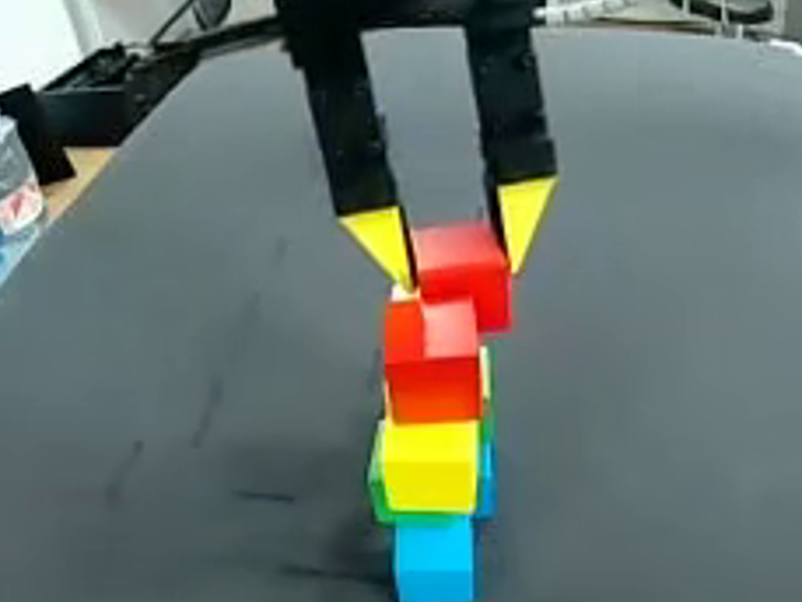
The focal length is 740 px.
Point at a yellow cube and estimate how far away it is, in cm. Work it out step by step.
Location: (429, 460)
Endpoints: (383, 469), (478, 469)
Span in pixels = 478 - 383 = 95 px
Physical span: about 3.1 cm
Distance from the camera = focal length * physical span / span in pixels = 740 * 3.1 / 95 = 24.1 cm
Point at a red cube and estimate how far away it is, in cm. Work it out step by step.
Location: (460, 253)
Endpoints: (418, 285), (508, 275)
Span in pixels = sqrt((508 - 418)^2 + (285 - 275)^2) = 91 px
Physical span: about 3.2 cm
Distance from the camera = focal length * physical span / span in pixels = 740 * 3.2 / 91 = 26.0 cm
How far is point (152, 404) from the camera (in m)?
0.402
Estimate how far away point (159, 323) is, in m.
0.451
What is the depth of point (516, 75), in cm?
21.3
